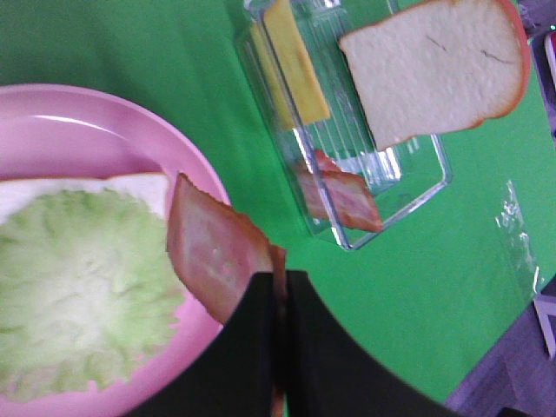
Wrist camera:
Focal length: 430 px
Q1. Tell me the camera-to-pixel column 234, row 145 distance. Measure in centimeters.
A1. 32.4cm

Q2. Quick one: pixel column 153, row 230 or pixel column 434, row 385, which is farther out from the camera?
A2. pixel column 434, row 385

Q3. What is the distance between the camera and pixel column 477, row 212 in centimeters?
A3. 48.2cm

